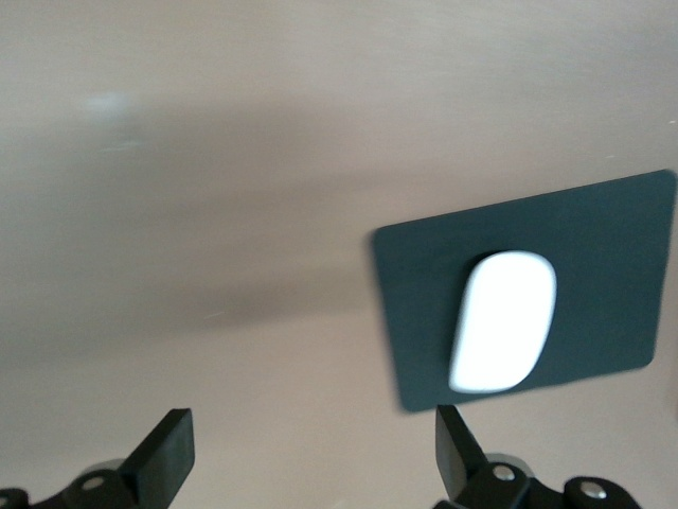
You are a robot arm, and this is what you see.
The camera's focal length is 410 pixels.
Could you tell me the width of the mouse?
[A] 1.1 inches [B] 2.4 inches
Answer:
B
